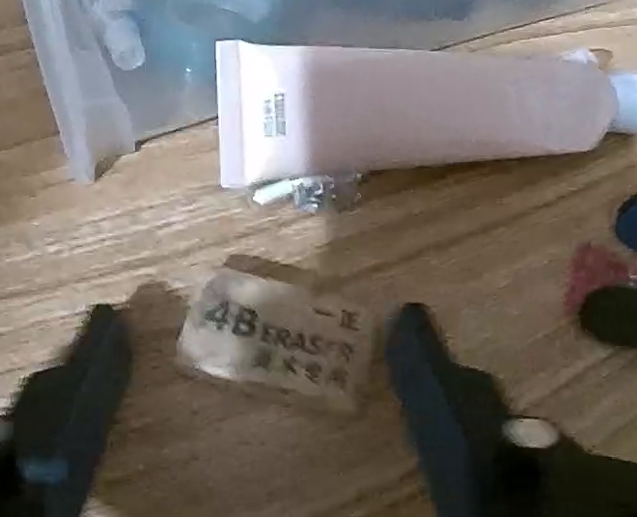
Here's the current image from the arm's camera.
camera distance: point (520, 210) less than point (597, 1)? (Y/N)
Answer: Y.
Which one's nearer, point (31, 88) or point (287, 72)? Answer in a sentence.
Answer: Point (287, 72) is closer to the camera.
What depth does the camera see point (201, 40) at? Tell me briefly.
Answer: Roughly 12.4 cm.
How much distance separates the camera from point (180, 337)? Answer in a sentence.
Answer: It's about 11.9 cm away.
What is the Euclidean distance between point (239, 414) and point (201, 40)? Tell me briefly.
Answer: Around 8.2 cm.
If I'm looking through this camera, how far away is point (239, 414)? Tell me briefly.
Answer: 12.3 cm.
Kindly provide the distance between point (287, 72) and point (597, 1). Tell me briefly.
Answer: Roughly 16.1 cm.
